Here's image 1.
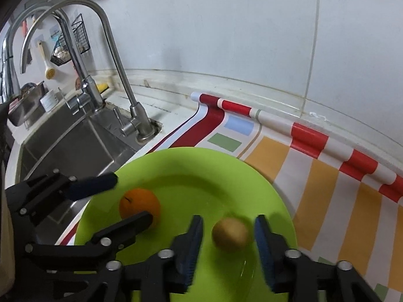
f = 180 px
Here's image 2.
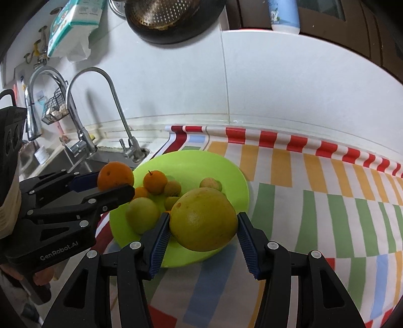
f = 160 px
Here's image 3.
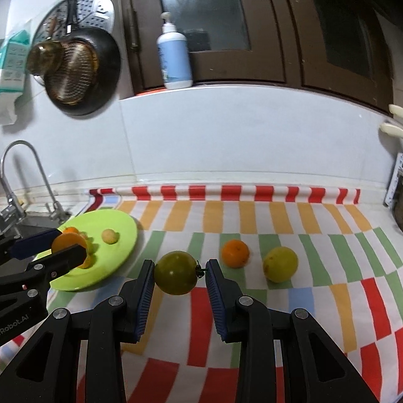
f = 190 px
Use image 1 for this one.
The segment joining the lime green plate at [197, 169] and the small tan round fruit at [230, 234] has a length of 0.084 m.
